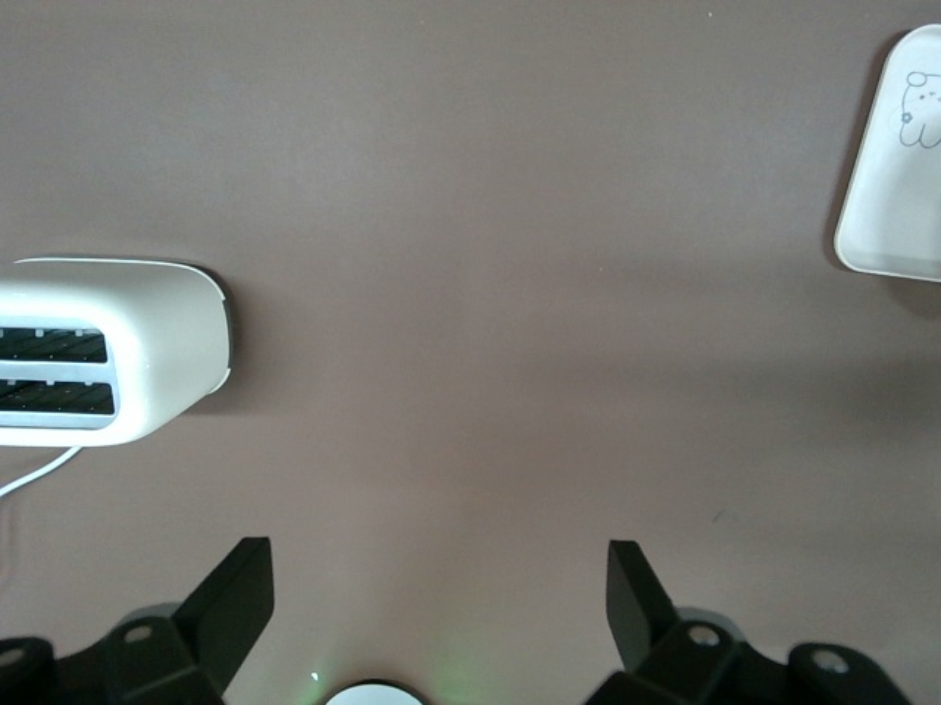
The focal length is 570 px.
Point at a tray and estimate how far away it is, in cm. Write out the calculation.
Pixel: (897, 191)
Edges: (887, 56), (887, 275)
Size in pixels = 275 − 56 = 219 px
Physical size ≈ 20.2 cm
Depth = focal length × physical size / size in pixels = 570 × 20.2 / 219 = 52.6 cm
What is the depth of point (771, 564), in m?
0.658
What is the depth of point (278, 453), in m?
0.614
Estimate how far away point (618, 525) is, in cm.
64.1
